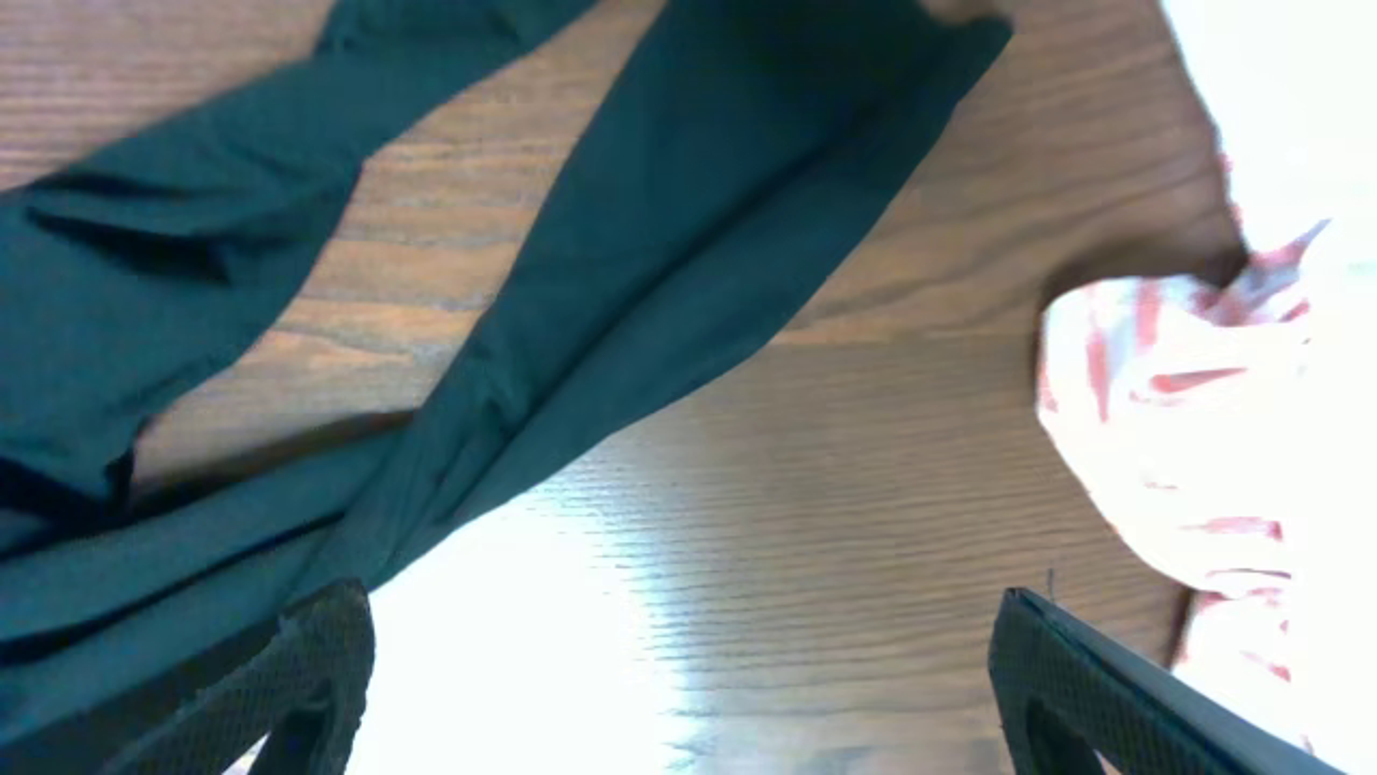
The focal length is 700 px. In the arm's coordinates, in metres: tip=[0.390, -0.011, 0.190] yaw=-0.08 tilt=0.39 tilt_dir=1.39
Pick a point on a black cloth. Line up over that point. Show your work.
Black cloth: pixel (767, 125)
Going straight down, the gripper lands at: (663, 448)
Error right in the image ≈ 0.041 m
Error up in the image ≈ 0.134 m
Image right, in the arm's axes = (cos(yaw), sin(yaw)) = (cos(-0.08), sin(-0.08)) = (0.997, -0.080)
Image up, in the arm's axes = (-sin(yaw), cos(yaw)) = (0.080, 0.997)
Move = error right × image right + error up × image up = 0.041 × (0.997, -0.080) + 0.134 × (0.080, 0.997) = (0.052, 0.130) m
Goal = tip + move = (0.390, -0.011) + (0.052, 0.130) = (0.442, 0.119) m
Length of the move = √(0.052² + 0.130²) = 0.140 m
Lined up already (within 0.02 m)? 0.140 ≥ 0.02, so no
